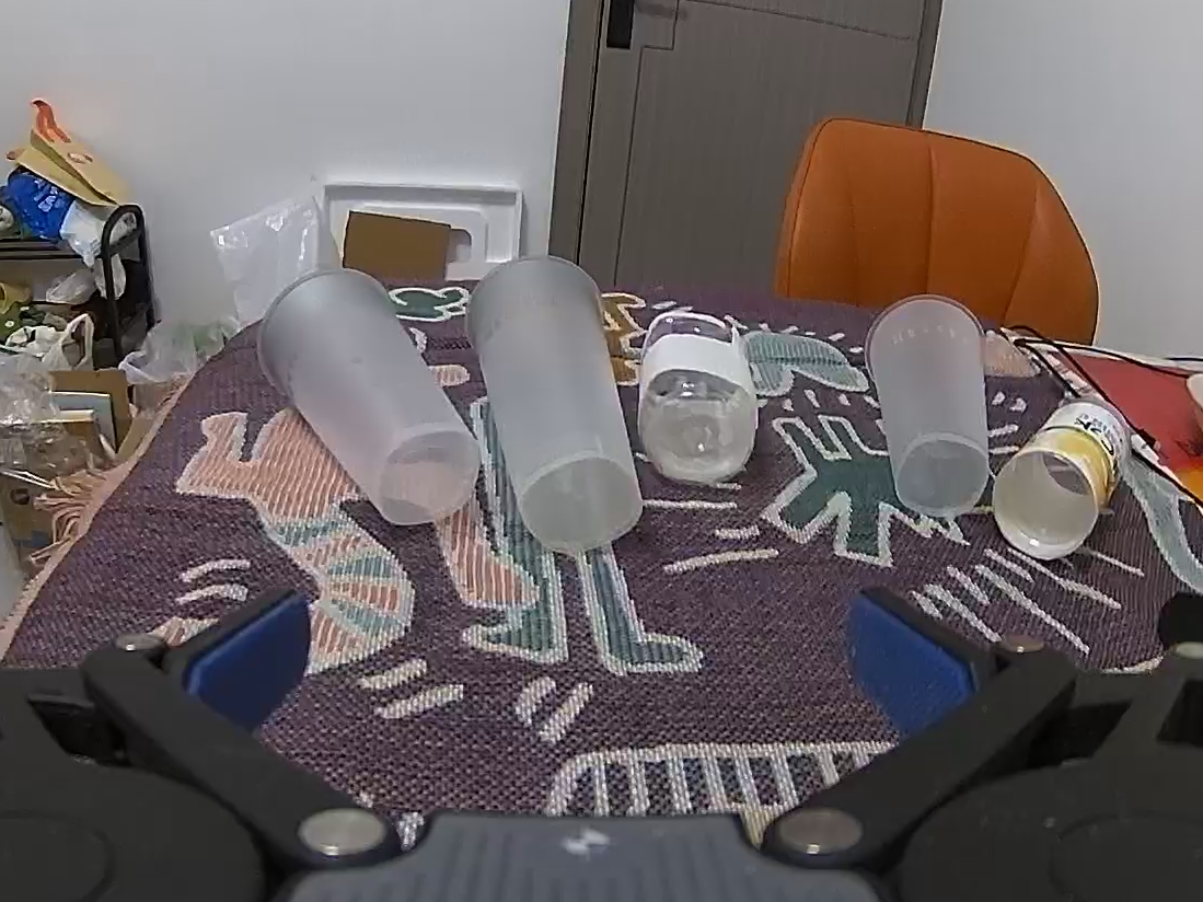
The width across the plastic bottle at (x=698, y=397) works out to 0.060 m.
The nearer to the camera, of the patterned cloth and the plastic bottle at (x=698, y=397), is the patterned cloth.
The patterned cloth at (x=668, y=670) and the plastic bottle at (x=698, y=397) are 0.154 m apart.
